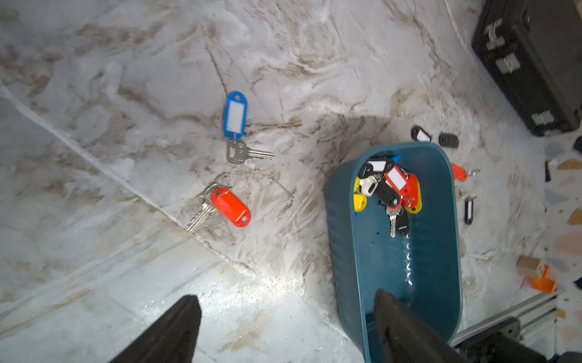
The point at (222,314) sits 21.4 centimeters from the camera.
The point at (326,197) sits 25.8 centimeters from the camera.
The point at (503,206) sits 43.1 centimeters from the camera.
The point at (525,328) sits 45.7 centimeters from the camera.
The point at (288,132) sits 24.0 centimeters from the camera.
